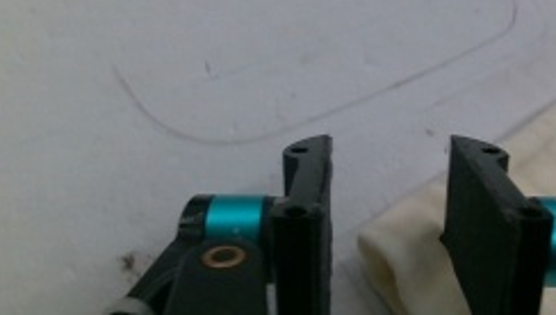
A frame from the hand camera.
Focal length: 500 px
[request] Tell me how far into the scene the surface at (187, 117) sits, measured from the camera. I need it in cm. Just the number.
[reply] 13.4
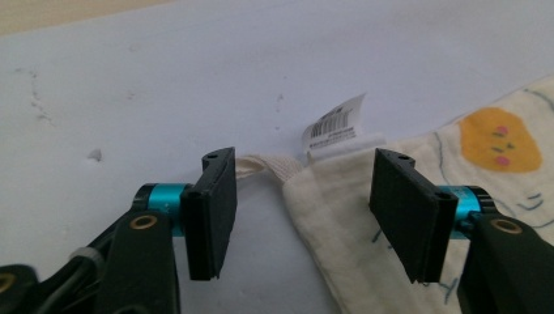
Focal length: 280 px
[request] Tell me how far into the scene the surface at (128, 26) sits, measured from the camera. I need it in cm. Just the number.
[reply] 16.0
